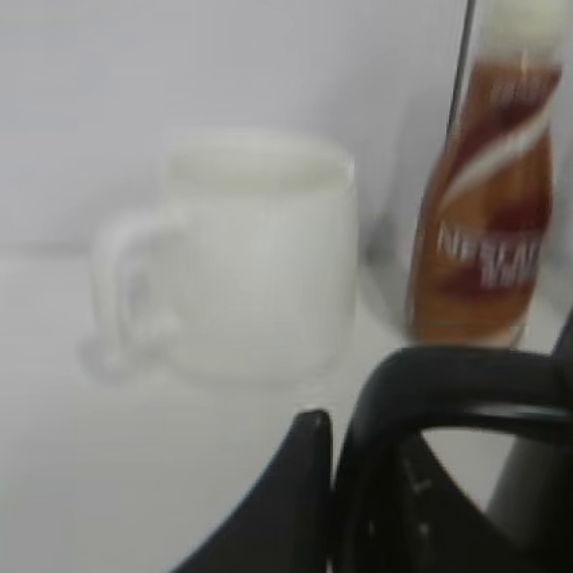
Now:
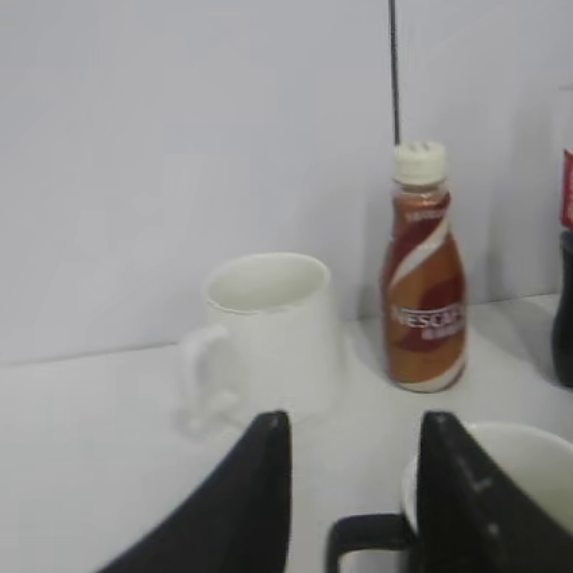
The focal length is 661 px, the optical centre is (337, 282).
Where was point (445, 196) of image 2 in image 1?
[555, 69]
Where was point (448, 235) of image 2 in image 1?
[545, 132]
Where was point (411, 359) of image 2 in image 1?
[454, 310]
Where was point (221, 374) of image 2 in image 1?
[167, 288]
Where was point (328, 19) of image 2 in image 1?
out of view
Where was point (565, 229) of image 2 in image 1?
out of view
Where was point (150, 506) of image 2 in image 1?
[15, 477]
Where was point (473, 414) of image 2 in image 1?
hidden
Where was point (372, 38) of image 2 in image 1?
out of view
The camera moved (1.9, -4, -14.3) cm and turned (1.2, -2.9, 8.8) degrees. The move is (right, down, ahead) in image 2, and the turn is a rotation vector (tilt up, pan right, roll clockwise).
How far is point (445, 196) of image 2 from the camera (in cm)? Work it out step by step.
Match in image 1: (555, 69)
Lens distortion: small
With the camera's turn undone = (555, 69) rotated by (-1.2, 2.9, -8.8) degrees = (556, 47)
Shift in y = 47 − 196 = -149 px
Pixels from centre = 47 − 282 = -235 px
Depth = (focal length × move down − pixels from centre × move ahead) / shift = (661 × (-4) − (-235) × (-14.3)) / (-149) = (-2644 − 3360.5) / (-149) = -6004.5 / (-149) = 40.3 cm
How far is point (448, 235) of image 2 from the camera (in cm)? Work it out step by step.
Match in image 1: (545, 132)
Lens distortion: small
With the camera's turn undone = (545, 132) rotated by (-1.2, 2.9, -8.8) degrees = (556, 111)
Shift in y = 111 − 235 = -124 px
Pixels from centre = 111 − 282 = -171 px
Depth = (focal length × move down − pixels from centre × move ahead) / shift = (661 × (-4) − (-171) × (-14.3)) / (-124) = (-2644 − 2445.3) / (-124) = -5089.3 / (-124) = 41.0 cm
